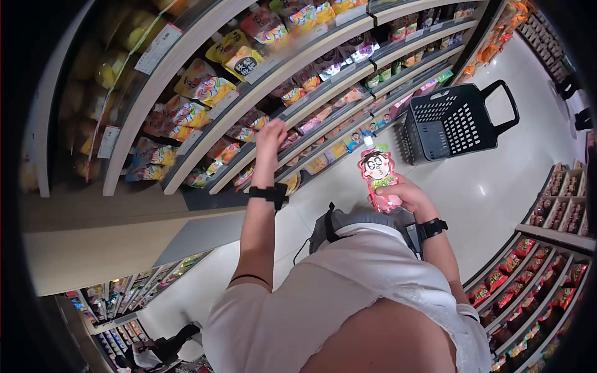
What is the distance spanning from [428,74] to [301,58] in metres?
1.001

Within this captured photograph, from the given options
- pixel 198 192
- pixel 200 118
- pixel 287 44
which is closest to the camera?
pixel 287 44

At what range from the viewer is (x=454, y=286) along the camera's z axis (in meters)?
0.280

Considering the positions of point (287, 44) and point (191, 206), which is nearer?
point (287, 44)

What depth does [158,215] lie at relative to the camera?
532 mm

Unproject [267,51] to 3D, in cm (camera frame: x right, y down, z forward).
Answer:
(-9.7, -31.6, 34.3)

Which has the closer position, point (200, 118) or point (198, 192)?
point (200, 118)

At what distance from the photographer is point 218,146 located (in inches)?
22.40

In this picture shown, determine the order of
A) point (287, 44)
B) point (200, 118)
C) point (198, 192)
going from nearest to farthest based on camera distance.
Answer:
point (287, 44) < point (200, 118) < point (198, 192)

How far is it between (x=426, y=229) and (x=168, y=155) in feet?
2.223

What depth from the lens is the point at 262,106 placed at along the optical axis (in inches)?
24.43

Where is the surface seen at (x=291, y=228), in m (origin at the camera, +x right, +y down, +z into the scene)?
(-0.152, 0.309, 1.532)

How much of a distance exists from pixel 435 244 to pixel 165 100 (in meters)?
0.655

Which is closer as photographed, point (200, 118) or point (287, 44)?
point (287, 44)

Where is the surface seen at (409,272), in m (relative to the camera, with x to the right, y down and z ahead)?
(0.135, 0.111, 0.216)

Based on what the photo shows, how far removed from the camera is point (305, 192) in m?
1.413

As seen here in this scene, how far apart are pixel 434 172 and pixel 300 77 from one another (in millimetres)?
1194

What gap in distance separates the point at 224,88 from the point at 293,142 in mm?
475

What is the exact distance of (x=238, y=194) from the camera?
3.054ft

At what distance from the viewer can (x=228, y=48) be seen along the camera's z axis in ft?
0.907

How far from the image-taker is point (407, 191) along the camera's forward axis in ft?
1.235

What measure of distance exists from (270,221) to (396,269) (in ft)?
0.977

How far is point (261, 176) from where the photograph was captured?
1.408 feet
